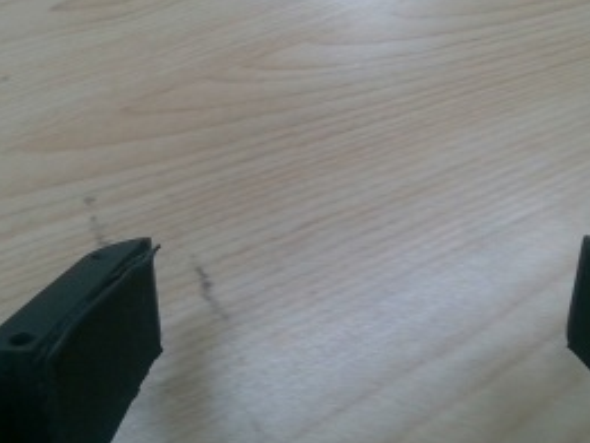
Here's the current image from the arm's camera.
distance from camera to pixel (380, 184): 14 cm
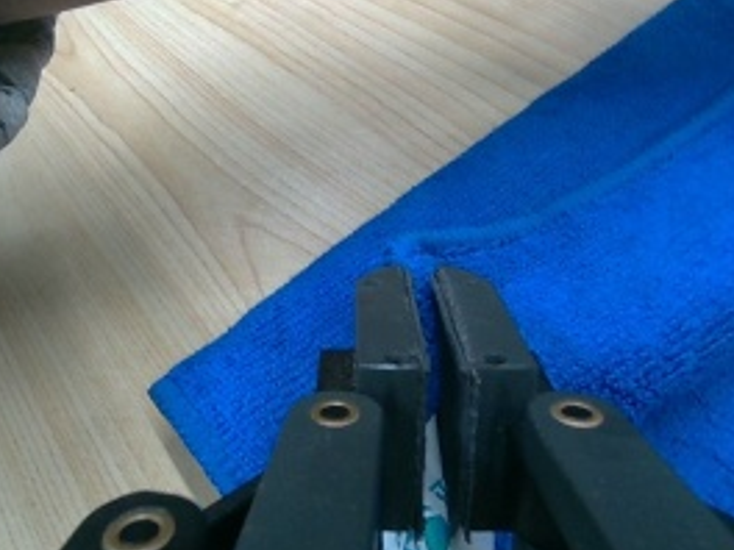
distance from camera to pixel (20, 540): 14 cm
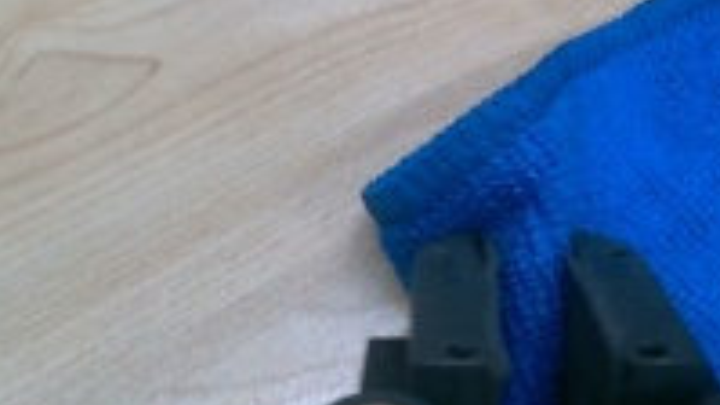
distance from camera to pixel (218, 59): 14 cm
